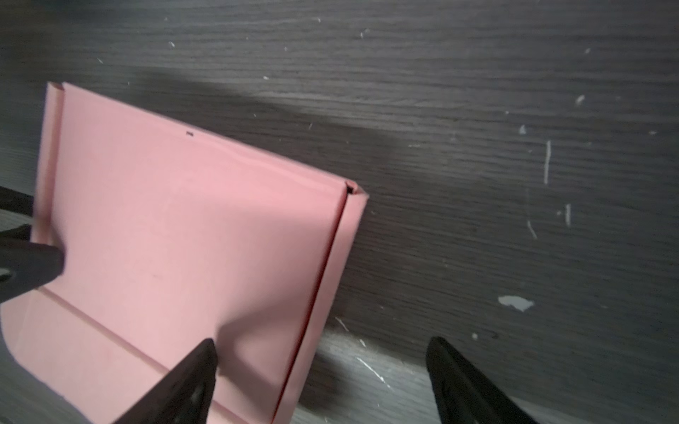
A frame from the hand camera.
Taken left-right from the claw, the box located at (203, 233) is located 0.047 m to the left.
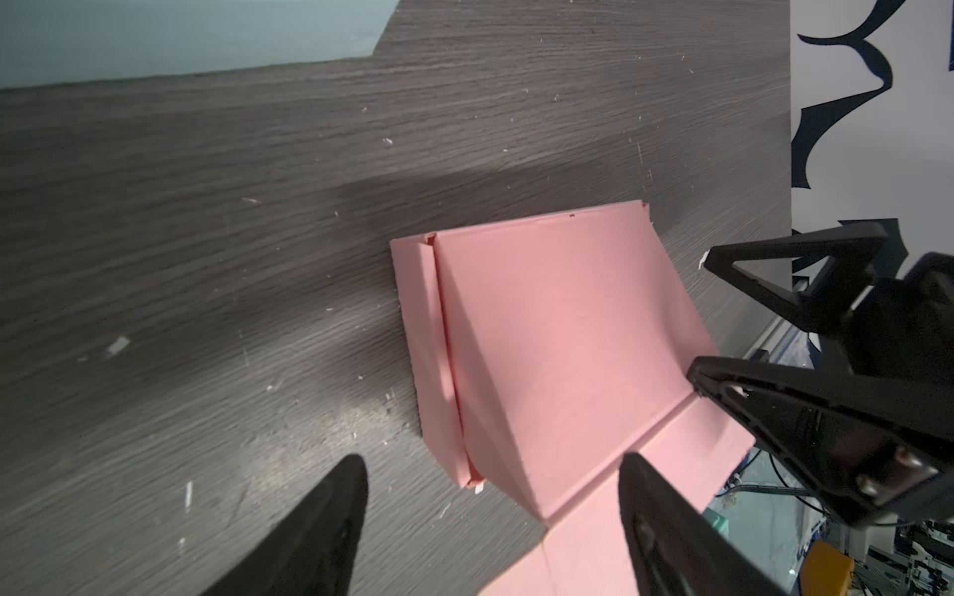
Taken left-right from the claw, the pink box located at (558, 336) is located 0.029 m to the right.
